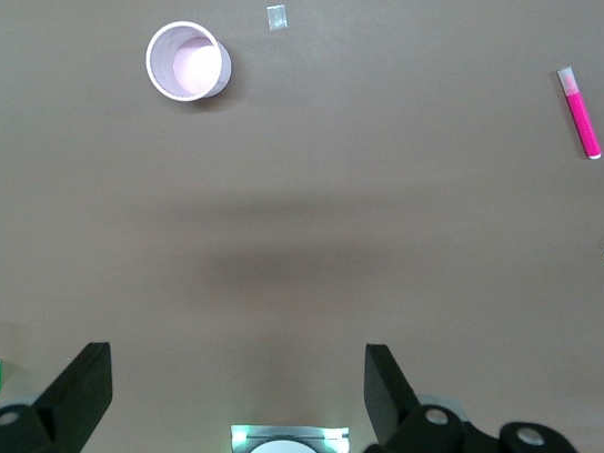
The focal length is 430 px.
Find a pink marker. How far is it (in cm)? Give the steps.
Position in the image: (590, 142)
Opposite edges: (564, 69), (596, 158)
Size in the image = sqrt((596 - 564)^2 + (158 - 69)^2) = 95 px
True size ≈ 13.0 cm
Depth = focal length * true size / size in the image = 430 * 13.0 / 95 = 58.8 cm
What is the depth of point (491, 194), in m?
0.609
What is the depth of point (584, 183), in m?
0.597
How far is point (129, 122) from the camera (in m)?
0.622
